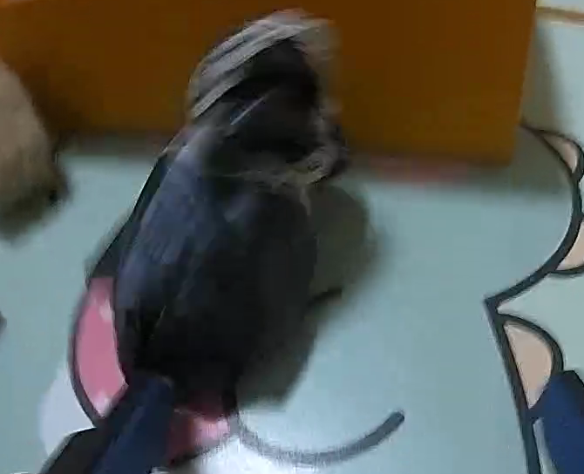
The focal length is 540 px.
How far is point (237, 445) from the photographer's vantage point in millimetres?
118

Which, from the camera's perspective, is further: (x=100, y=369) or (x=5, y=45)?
(x=5, y=45)

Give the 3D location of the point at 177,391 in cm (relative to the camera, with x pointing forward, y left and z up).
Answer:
(12.2, 2.8, -3.6)

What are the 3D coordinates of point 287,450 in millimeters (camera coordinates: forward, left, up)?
(116, 2, -48)

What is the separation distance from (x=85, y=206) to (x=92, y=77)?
0.148 feet

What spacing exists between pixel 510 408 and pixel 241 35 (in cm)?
10.6

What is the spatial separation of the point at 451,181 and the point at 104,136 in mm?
133

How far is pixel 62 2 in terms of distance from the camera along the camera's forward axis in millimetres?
149

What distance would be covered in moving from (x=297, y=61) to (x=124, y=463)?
0.300 ft

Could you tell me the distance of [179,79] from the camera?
16.8cm

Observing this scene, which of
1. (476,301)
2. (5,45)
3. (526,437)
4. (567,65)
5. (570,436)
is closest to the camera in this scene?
(570,436)

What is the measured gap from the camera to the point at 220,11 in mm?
142

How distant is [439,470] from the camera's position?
0.107 m

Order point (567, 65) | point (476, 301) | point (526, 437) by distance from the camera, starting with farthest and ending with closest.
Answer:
1. point (567, 65)
2. point (476, 301)
3. point (526, 437)

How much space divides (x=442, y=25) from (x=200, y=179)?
74 millimetres

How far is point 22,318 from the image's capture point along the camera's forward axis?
0.151 m

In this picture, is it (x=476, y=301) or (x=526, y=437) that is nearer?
(x=526, y=437)

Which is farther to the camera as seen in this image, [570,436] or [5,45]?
[5,45]

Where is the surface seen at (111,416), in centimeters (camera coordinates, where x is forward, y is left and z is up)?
(9.7, 3.6, -3.5)

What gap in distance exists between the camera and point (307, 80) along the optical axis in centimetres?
12.0

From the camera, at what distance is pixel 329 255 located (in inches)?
5.93

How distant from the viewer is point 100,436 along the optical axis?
8.9 centimetres

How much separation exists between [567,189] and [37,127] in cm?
17.9
